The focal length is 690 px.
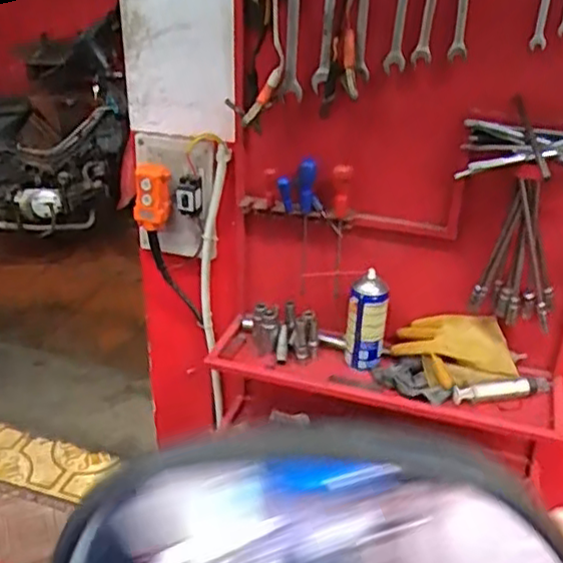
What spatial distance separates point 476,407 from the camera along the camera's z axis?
1.139m

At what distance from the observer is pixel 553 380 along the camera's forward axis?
1162 millimetres

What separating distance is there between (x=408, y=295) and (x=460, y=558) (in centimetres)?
60.6

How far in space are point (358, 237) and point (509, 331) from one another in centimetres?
29.3

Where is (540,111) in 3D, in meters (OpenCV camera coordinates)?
(0.381, -0.250, 1.011)

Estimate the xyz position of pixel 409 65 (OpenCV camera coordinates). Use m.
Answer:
(0.184, -0.311, 0.990)

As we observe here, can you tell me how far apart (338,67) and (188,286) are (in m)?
0.599

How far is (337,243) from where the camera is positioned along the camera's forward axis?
1.149 metres

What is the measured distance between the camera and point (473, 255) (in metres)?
1.096

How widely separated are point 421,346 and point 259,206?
36.5 centimetres

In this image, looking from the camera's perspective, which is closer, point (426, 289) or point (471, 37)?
point (471, 37)

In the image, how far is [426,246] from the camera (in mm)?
1118

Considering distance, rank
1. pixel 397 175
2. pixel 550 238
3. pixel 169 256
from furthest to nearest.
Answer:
pixel 169 256 > pixel 397 175 > pixel 550 238

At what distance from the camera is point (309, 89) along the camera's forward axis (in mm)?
1034

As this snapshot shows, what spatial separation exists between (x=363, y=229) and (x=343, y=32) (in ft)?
1.038

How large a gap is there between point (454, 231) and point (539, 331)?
22.9 cm

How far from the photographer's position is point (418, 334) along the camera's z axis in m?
1.203

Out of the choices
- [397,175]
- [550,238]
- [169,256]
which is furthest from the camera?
[169,256]

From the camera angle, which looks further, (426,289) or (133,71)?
(426,289)

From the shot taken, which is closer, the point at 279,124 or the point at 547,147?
the point at 547,147

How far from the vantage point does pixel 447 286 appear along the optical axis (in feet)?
3.793

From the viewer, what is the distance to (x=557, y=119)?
3.335ft

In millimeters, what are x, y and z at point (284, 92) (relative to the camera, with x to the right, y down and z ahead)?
(4, -286, 1041)
